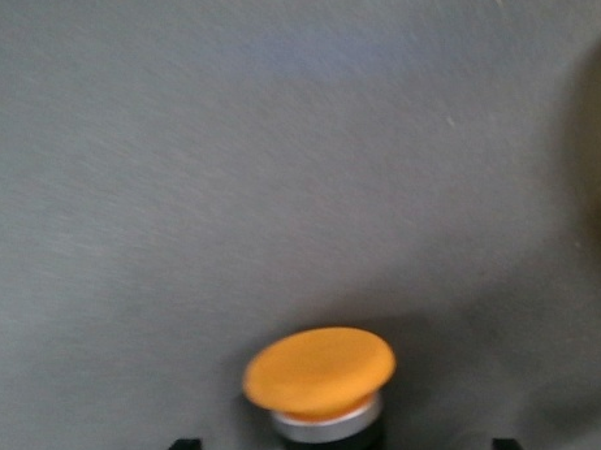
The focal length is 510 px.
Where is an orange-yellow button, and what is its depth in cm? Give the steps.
Pixel: (316, 375)
Endpoints: (245, 386), (394, 362)
Size in the image = sqrt((394 - 245)**2 + (386 - 362)**2) = 151 px
Actual size ~ 3.8 cm
Distance = focal length * actual size / size in the image = 510 * 3.8 / 151 = 12.8 cm
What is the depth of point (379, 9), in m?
0.124
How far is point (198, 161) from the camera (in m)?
0.136
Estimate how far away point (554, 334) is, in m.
0.149
